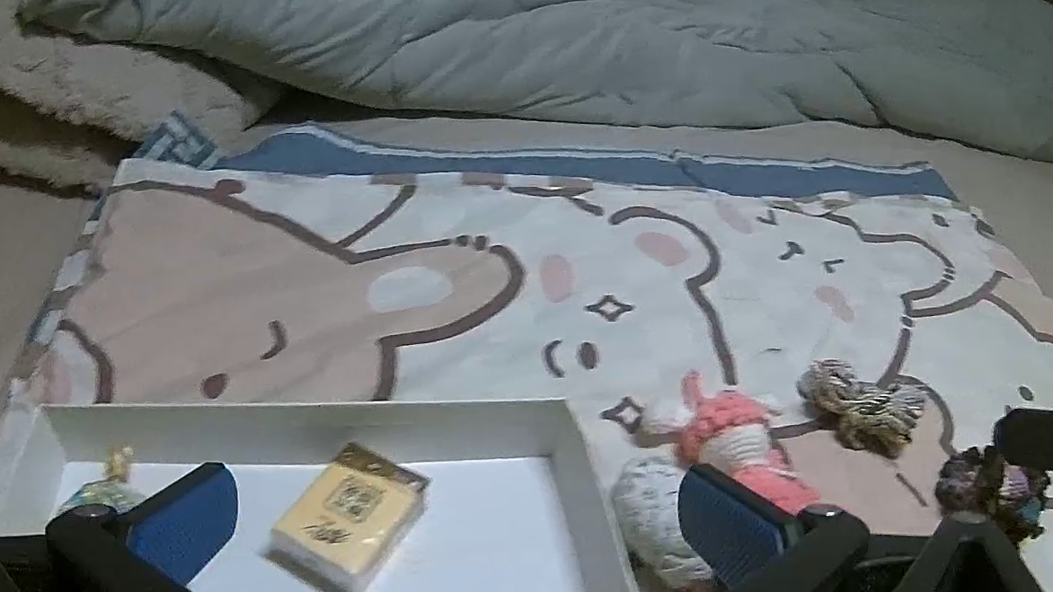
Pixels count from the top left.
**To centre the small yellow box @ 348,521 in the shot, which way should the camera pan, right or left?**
left

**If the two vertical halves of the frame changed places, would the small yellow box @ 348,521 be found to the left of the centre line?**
no

